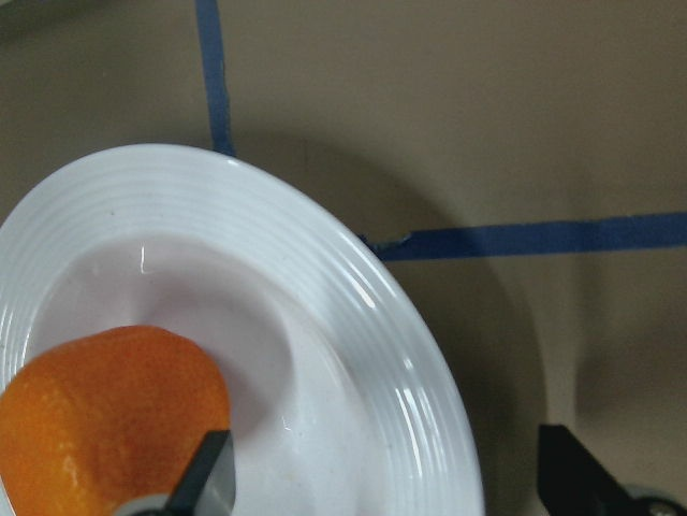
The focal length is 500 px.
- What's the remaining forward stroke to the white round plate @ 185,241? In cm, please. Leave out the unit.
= 2.1
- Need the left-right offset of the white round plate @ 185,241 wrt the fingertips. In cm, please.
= 6.8 left
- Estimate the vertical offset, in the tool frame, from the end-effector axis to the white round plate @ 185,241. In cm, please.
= 6.1 up
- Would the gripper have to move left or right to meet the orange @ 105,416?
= left
